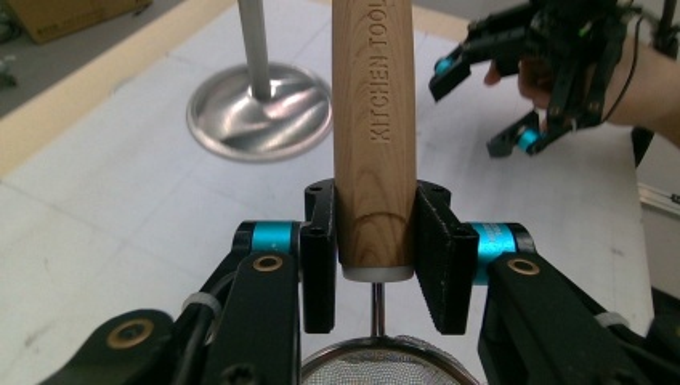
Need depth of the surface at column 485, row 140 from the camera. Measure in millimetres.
351 millimetres

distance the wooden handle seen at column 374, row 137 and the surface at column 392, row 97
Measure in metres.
0.012 metres

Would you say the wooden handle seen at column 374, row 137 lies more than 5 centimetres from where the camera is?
Yes

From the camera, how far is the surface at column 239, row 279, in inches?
2.6 inches

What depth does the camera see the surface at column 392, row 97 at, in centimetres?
9.1 centimetres

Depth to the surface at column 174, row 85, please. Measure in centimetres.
36.5 centimetres

